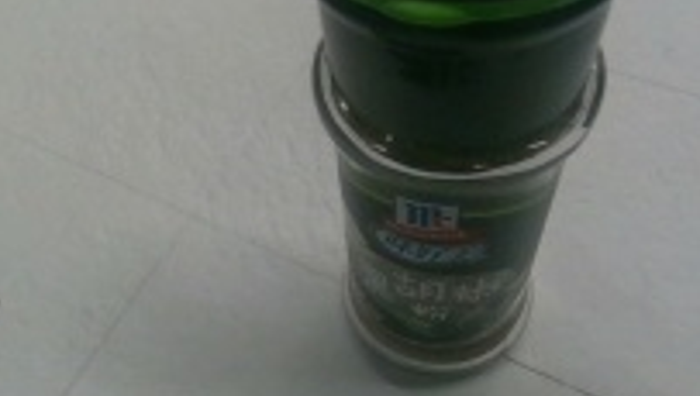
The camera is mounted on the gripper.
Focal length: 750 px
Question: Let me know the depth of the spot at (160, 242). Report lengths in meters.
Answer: about 0.194 m

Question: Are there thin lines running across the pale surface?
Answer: Yes, there are.

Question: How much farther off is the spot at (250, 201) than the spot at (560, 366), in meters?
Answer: about 0.029 m

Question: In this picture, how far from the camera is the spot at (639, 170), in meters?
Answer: about 0.200 m

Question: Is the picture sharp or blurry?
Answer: Blurry and rather dim

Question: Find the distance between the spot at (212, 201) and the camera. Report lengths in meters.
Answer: about 0.201 m

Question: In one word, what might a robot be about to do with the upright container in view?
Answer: Grasping

